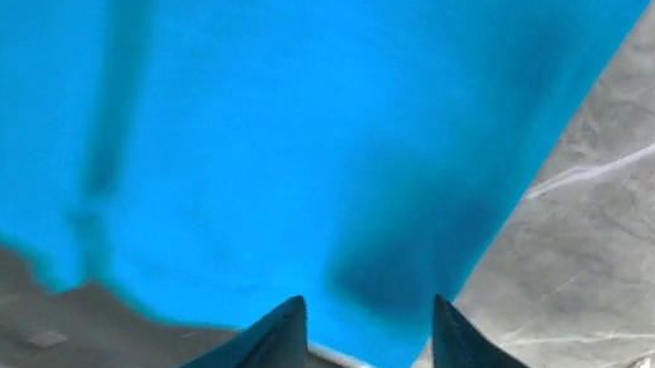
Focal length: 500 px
Question: Is the gap between the fingertips and the blue cloth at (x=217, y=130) smaller than 4 cm? Answer yes or no.
Answer: no

